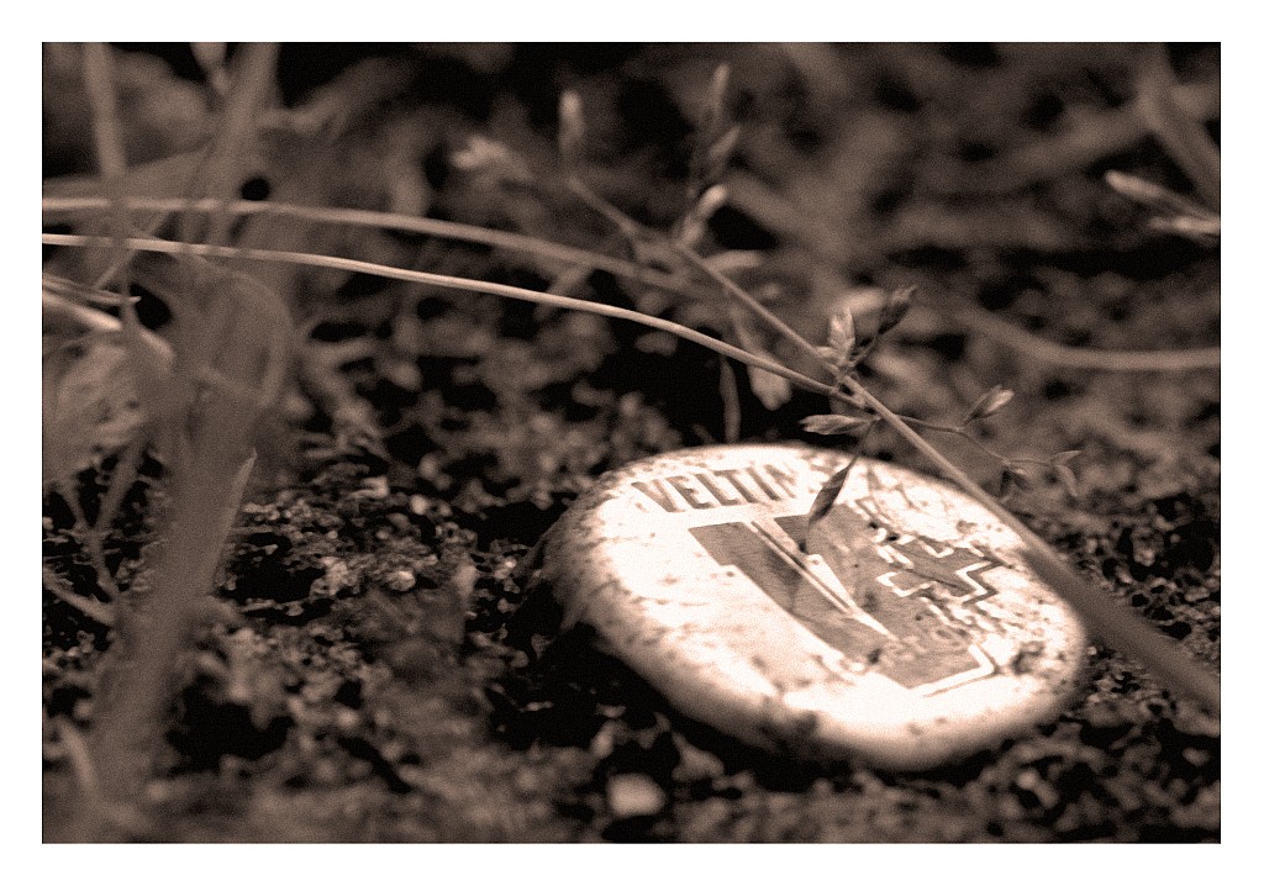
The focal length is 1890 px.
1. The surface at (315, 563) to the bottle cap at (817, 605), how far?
~1.2 in.
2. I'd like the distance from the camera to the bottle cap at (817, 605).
~4.3 in.
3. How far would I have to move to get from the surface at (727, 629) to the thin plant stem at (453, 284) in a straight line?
~1.0 in.
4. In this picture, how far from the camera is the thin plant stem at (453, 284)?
~4.3 in.
